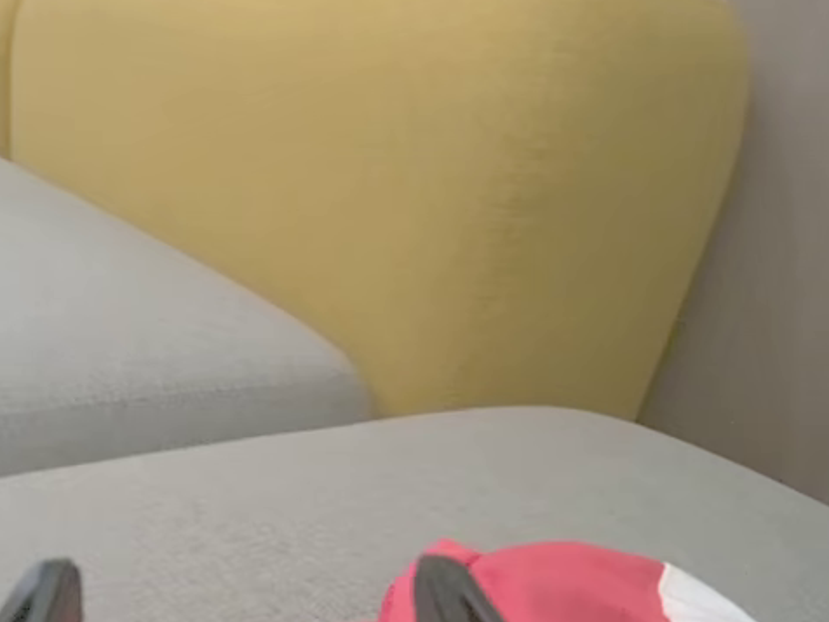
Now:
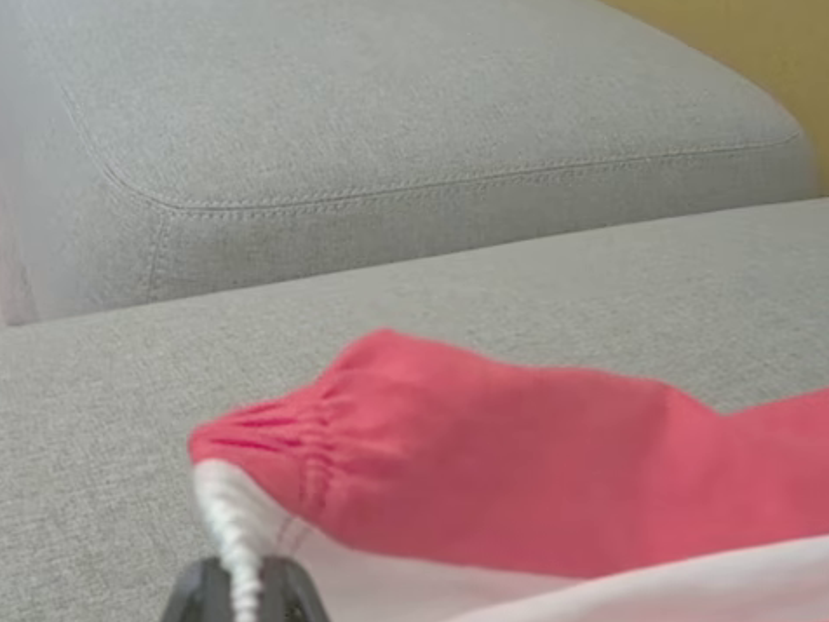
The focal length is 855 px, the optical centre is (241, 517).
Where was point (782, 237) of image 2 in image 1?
[255, 464]
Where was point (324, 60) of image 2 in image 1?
out of view
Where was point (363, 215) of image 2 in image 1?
out of view
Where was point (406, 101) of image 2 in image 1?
out of view
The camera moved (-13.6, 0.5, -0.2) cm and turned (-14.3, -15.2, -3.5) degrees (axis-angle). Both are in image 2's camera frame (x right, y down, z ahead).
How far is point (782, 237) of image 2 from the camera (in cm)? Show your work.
Match in image 1: (255, 464)
Lens distortion: too large to triangulate
Depth by eye ~ 40.4 cm
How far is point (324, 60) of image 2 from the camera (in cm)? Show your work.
Match in image 1: out of view, so can't triangulate
Depth by eye ~ 59.5 cm
